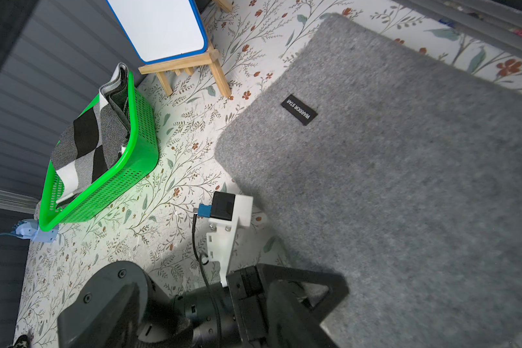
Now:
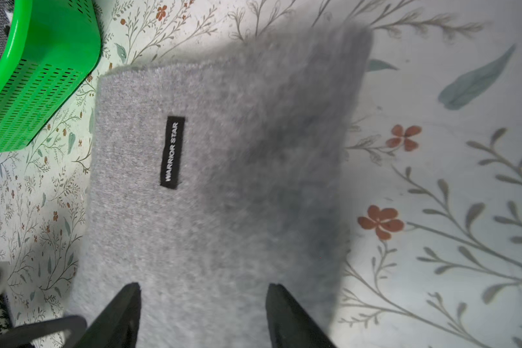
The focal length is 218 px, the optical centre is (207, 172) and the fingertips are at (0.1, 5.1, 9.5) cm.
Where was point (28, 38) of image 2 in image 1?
[128, 157]
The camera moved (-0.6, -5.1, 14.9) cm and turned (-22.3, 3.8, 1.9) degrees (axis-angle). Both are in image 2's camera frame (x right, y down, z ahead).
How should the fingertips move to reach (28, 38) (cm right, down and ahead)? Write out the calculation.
In image 1: (128, 157)
Lens distortion: small
Corrected for the turn = (128, 157) rotated by (22.3, -3.8, -1.9) degrees = (99, 66)
Shift in x = 99 - 28 = 71 px
Pixels from centre = 99 - 207 = -108 px
Depth = (focal length * move right - pixels from centre * move ahead) / shift = (218 * (-0.6) - (-108) * 14.9) / 71 = (-130.8 - (-1609.2)) / 71 = 1478.4 / 71 = 20.8 cm
Right of the camera: about -17.0 cm
Down from the camera: about -11.9 cm
Offset = (right, down, depth) - fingertips = (-17.0, -11.9, 20.8) - (0.1, 5.1, 9.5) = (-17.1, -17.0, 11.3) cm
Between the fingers? no
